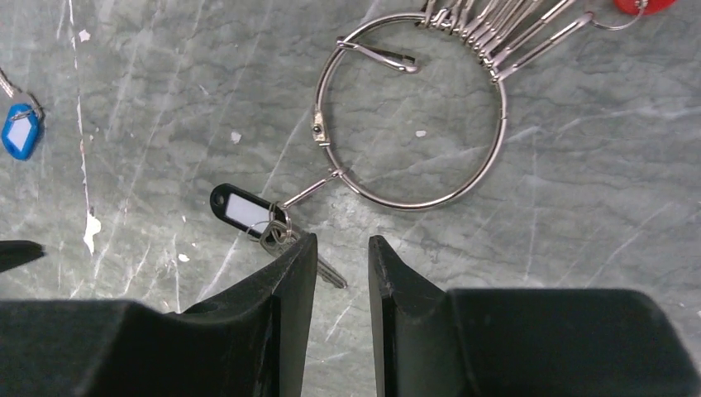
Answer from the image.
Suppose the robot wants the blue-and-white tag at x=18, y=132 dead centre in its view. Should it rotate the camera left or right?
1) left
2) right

1)

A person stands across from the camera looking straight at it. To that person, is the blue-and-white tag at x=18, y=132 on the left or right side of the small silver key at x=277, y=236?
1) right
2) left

1)

